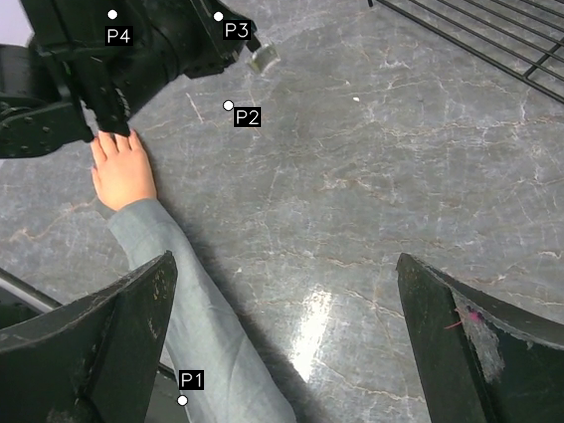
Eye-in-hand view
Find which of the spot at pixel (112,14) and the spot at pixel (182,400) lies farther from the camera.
spot at pixel (182,400)
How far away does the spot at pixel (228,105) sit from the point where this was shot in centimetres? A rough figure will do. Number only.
52
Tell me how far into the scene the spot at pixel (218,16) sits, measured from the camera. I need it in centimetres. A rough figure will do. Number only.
37
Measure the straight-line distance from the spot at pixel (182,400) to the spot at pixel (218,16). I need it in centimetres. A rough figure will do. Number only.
39
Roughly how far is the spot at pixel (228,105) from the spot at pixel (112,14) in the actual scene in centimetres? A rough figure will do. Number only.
27
